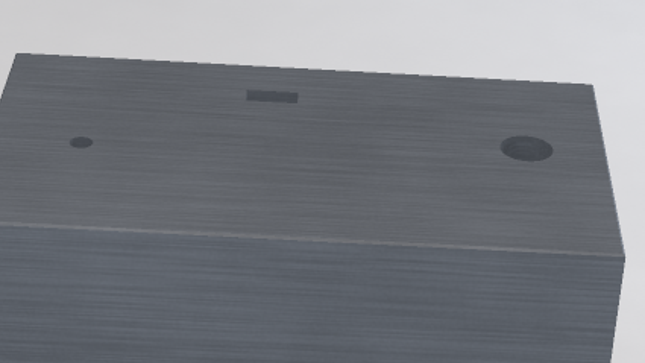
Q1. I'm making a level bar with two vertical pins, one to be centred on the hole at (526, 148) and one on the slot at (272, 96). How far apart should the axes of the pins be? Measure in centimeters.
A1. 6.0 centimeters

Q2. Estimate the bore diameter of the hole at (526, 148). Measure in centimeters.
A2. 1.2 centimeters

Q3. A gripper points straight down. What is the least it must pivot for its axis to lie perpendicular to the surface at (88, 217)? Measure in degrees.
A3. 0 degrees

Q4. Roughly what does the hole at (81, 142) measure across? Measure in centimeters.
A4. 0.5 centimeters

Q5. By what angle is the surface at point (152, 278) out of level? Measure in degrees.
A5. 90 degrees

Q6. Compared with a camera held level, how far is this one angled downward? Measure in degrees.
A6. 29 degrees

